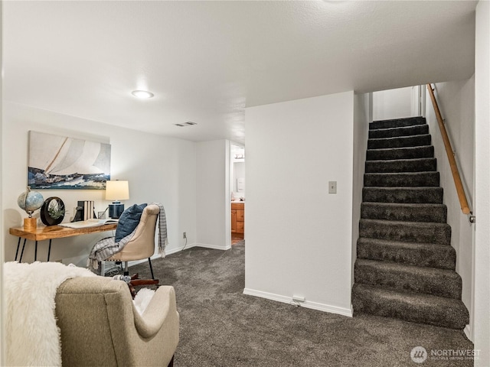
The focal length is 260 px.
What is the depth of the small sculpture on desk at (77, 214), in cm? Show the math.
Edge pixels: (81, 206), (76, 221)
Real span ≈ 20.7 cm
Apparent span = √((81 − 76)² + (221 − 206)²) = 16 px
Distance = focal length × real span ÷ apparent span = 260 × 20.7 ÷ 16 = 336.4 cm
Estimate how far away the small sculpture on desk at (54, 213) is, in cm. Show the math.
Edge pixels: (52, 196), (52, 225)
Real span ≈ 33.1 cm
Apparent span = 225 − 196 = 29 px
Distance = focal length × real span ÷ apparent span = 260 × 33.1 ÷ 29 = 296.8 cm
